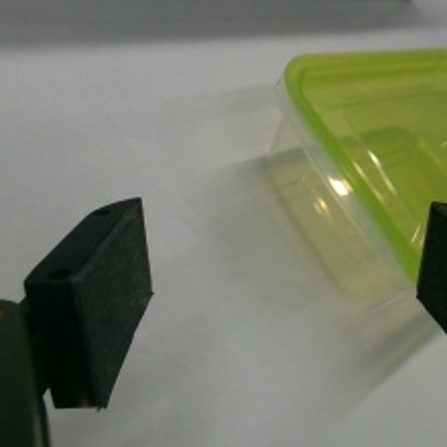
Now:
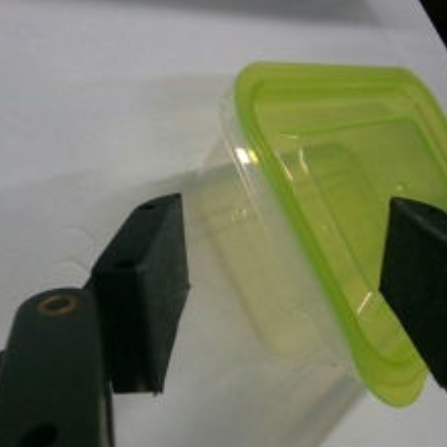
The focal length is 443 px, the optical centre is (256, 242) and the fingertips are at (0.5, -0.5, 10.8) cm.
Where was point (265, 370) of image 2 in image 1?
[339, 307]
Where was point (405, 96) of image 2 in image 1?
out of view
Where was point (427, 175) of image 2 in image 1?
out of view
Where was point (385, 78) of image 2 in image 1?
[426, 58]
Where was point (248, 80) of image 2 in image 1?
[294, 68]
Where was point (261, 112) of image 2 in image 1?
[310, 94]
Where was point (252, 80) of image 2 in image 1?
[298, 68]
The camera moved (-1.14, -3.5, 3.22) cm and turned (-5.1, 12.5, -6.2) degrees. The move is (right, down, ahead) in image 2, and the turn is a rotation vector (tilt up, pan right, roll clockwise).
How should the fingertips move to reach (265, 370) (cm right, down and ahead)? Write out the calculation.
Same point in image 1: (339, 307)
Lens distortion: small
Without the rotation = (339, 307) rotated by (5.1, -12.5, 6.2) degrees = (236, 270)
Parallax in y = 270 − 370 = -100 px
Pixels from centre = 270 − 242 = 28 px
Depth = (focal length × move down − pixels from centre × move ahead) / parallax = (443 × (-3.5) − 28 × 3.22) / (-100) = (-1550.5 − 90.16) / (-100) = -1640.66 / (-100) = 16.4 cm
Right of the camera = (x − centre x) × depth / focal length = (265 − 256) × 16.4 / 443 = 0.3 cm
Down from the camera = (y − centre y) × depth / focal length = (370 − 242) × 16.4 / 443 = 4.7 cm
From the fingertips = (right, down, depth) − fingertips = (0.3, 4.7, 16.4) − (0.5, -0.5, 10.8) = (-0.2, 5.2, 5.6) cm
Between the fingers? no
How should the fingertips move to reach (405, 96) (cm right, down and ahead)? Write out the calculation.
Same point in image 1: out of view, so can't triangulate
Depth by eye ≈ 21.5 cm
Right of the camera = (x − centre x) × depth / focal length = (405 − 256) × 21.5 / 443 = 7.2 cm
Down from the camera = (y − centre y) × depth / focal length = (96 − 242) × 21.5 / 443 = -7.1 cm
From the fingertips = (right, down, depth) − fingertips = (7.2, -7.1, 21.5) − (0.5, -0.5, 10.8) = (6.7, -6.6, 10.7) cm
Between the fingers? no
